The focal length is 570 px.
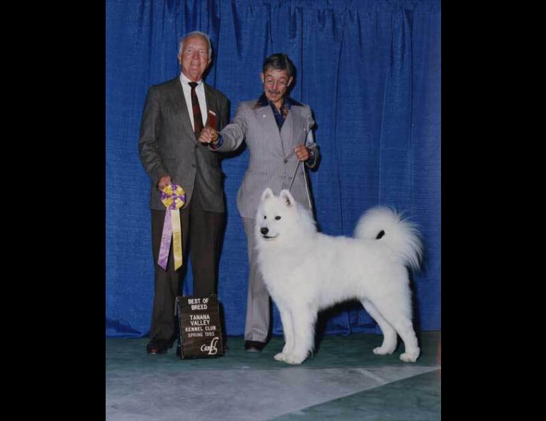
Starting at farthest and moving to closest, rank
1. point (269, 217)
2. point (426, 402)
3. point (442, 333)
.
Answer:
point (269, 217), point (426, 402), point (442, 333)

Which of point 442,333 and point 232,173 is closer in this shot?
point 442,333

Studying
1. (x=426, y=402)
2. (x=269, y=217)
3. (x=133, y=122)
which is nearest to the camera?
(x=426, y=402)

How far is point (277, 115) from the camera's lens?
14.4 feet

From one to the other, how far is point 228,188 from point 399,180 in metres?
1.58

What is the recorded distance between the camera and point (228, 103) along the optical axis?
15.4 feet

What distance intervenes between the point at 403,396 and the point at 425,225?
7.53 ft

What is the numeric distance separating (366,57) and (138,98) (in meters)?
2.08

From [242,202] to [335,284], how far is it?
0.95m

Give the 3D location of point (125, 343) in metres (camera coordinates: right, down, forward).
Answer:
(-1.22, 1.09, 4.66)

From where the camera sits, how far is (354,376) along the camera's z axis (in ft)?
12.2

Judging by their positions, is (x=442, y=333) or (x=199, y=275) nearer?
(x=442, y=333)

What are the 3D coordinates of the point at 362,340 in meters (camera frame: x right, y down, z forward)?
(0.78, 1.14, 4.96)

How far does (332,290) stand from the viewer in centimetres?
411

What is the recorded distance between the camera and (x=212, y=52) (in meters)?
4.88

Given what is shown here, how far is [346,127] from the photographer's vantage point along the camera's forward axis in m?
5.18

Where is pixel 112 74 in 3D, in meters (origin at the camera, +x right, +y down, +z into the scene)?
(-1.36, -1.15, 4.79)

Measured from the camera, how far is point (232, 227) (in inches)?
201

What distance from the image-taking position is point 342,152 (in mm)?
5191

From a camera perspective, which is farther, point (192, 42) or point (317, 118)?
point (317, 118)

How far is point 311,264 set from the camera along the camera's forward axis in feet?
13.2

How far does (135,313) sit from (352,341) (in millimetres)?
1898

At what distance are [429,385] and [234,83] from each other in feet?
9.69
